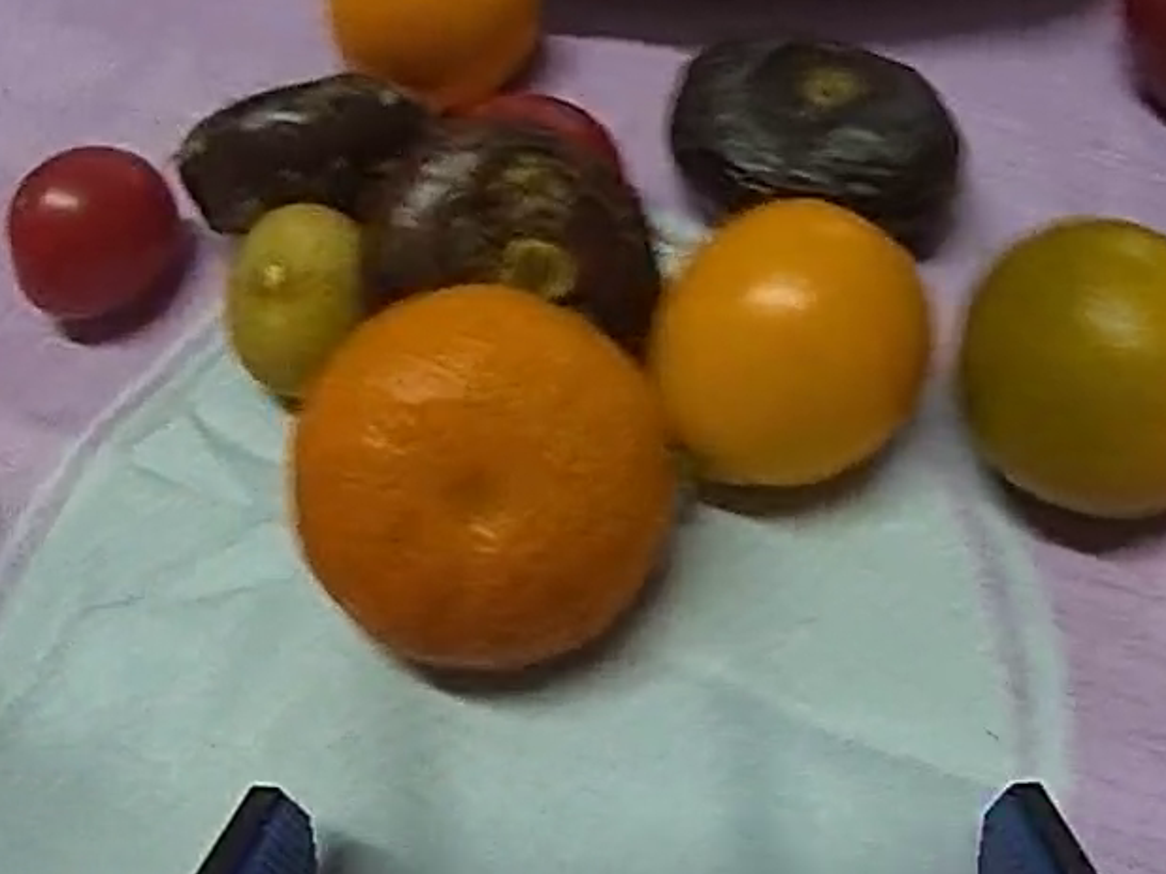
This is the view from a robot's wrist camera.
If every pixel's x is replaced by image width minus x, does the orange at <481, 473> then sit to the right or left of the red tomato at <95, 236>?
Left.
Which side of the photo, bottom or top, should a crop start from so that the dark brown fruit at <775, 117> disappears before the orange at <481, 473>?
Top.
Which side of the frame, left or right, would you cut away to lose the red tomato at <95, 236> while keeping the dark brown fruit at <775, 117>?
Left.
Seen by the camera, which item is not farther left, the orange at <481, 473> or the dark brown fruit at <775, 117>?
The dark brown fruit.
